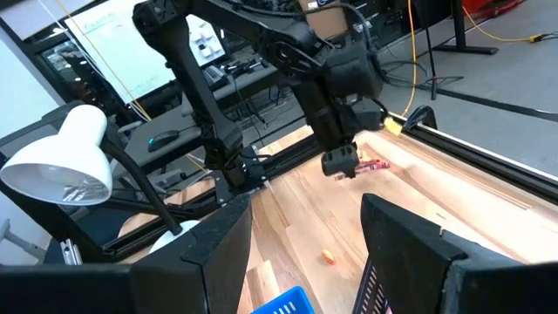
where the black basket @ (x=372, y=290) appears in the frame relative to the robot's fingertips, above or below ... below
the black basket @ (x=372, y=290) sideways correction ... 8.9 centimetres right
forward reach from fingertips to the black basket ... 14.8 centimetres
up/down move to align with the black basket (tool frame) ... 19.8 centimetres down
